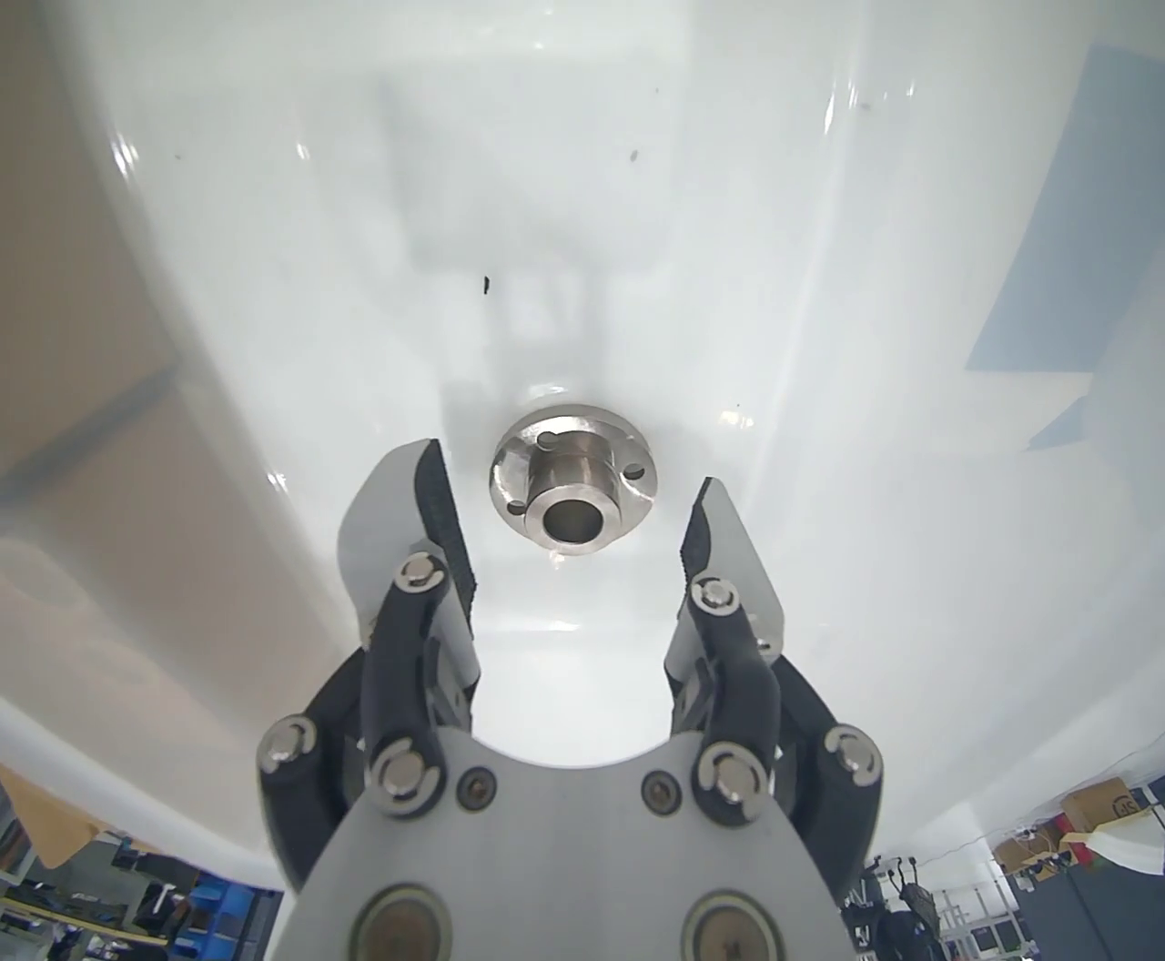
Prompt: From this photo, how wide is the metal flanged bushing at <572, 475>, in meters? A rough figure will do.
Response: around 0.05 metres

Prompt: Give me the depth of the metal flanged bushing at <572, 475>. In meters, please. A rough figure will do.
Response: around 0.13 metres

